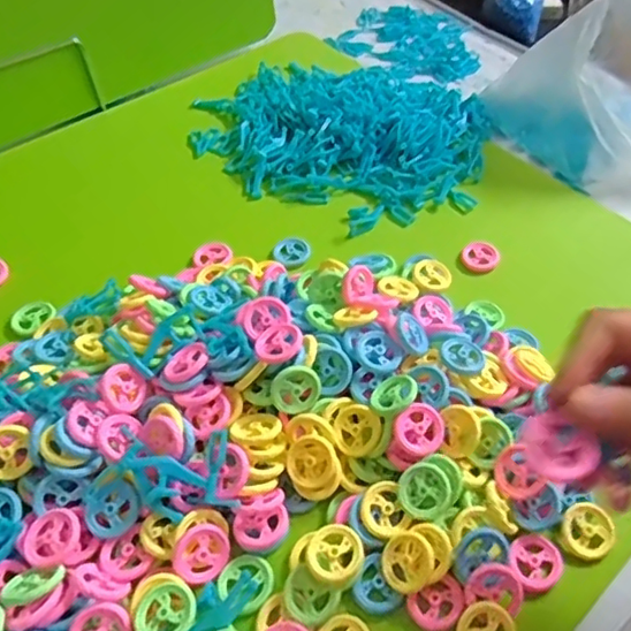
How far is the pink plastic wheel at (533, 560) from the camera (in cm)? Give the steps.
Endpoints: (536, 533), (536, 594)
Actual size ≈ 3.4 cm
Apparent size = 594 - 533 = 61 px
Focal length ≈ 660 px
Distance = focal length * actual size / apparent size = 660 * 3.4 / 61 = 36.8 cm
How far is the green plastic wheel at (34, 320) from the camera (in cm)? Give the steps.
Endpoints: (13, 334), (50, 303)
Actual size ≈ 3.5 cm
Apparent size = sqrt((50 - 13)^2 + (334 - 303)^2) = 48 px
Distance = focal length * actual size / apparent size = 660 * 3.5 / 48 = 48.1 cm
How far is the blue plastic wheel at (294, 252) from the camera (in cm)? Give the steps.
Endpoints: (271, 252), (311, 252)
Actual size ≈ 3.2 cm
Apparent size = 311 - 271 = 40 px
Distance = focal length * actual size / apparent size = 660 * 3.2 / 40 = 52.8 cm
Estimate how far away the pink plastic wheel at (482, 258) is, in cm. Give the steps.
Endpoints: (459, 257), (501, 257)
Actual size ≈ 3.3 cm
Apparent size = 501 - 459 = 42 px
Distance = focal length * actual size / apparent size = 660 * 3.3 / 42 = 51.9 cm
